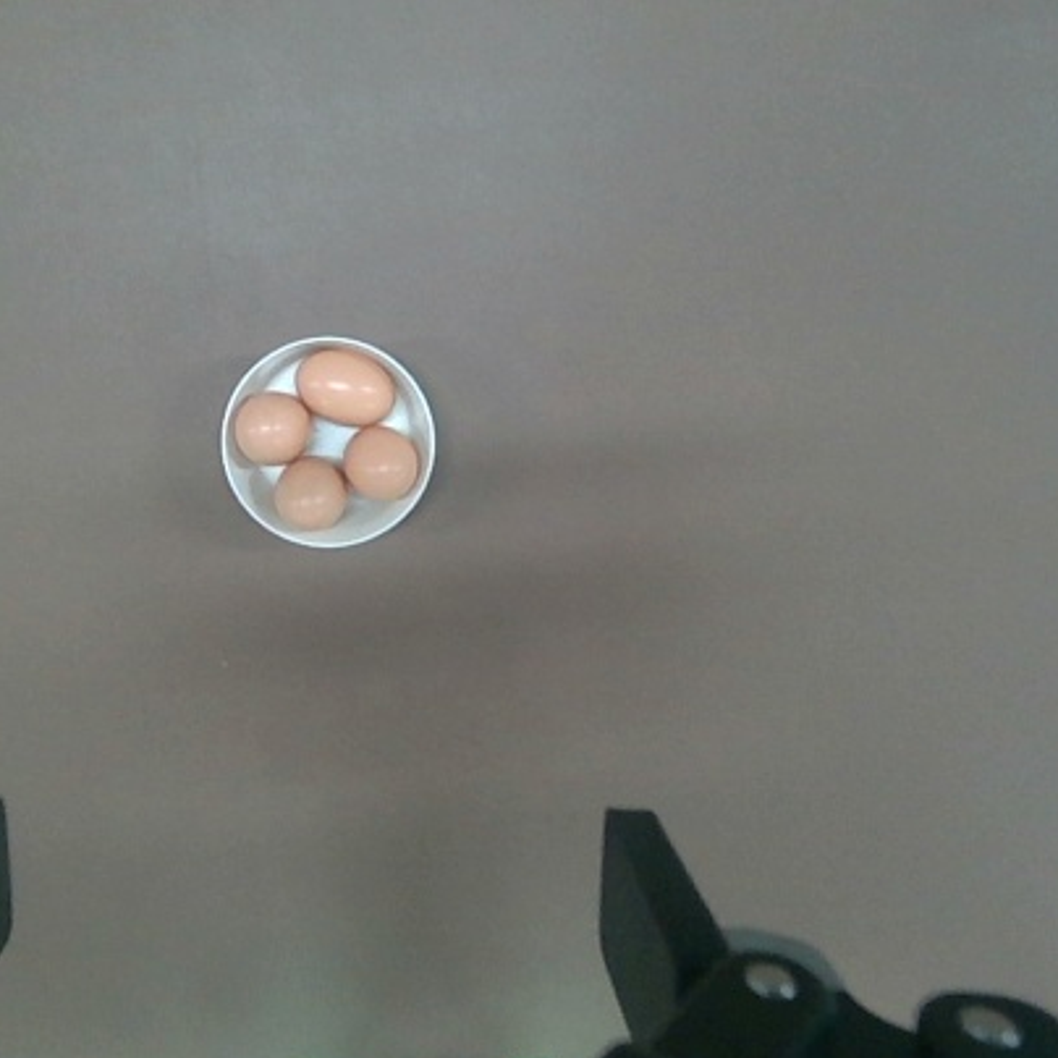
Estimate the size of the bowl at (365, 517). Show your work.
Physical span ≈ 12.0 cm
Opposite edges: (221, 441), (433, 441)
Span in pixels = 433 - 221 = 212 px
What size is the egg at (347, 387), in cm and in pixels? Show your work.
Physical span ≈ 5.7 cm
Opposite edges: (301, 364), (392, 410)
Span in pixels = √((392 - 301)² + (410 - 364)²) = 102 px
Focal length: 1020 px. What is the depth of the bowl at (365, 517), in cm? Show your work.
Distance from the camera = focal length · physical span / span in pixels = 1020 · 12.0 / 212 = 57.7 cm
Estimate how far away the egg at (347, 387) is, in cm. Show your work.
Distance from the camera = focal length · physical span / span in pixels = 1020 · 5.7 / 102 = 57.0 cm
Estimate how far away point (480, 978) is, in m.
0.68
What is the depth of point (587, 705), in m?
0.65
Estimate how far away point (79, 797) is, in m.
0.66
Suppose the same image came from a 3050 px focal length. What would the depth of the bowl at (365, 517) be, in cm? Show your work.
Distance from the camera = focal length · physical span / span in pixels = 3050 · 12.0 / 212 = 172.6 cm
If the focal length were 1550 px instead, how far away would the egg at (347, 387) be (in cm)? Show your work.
Distance from the camera = focal length · physical span / span in pixels = 1550 · 5.7 / 102 = 86.6 cm
